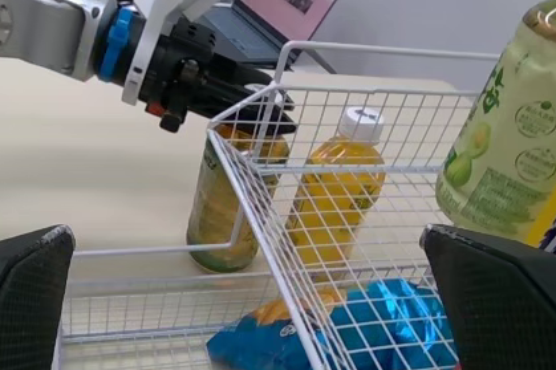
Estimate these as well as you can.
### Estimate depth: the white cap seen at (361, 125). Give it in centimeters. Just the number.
35.3

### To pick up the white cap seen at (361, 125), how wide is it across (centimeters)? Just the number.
2.9

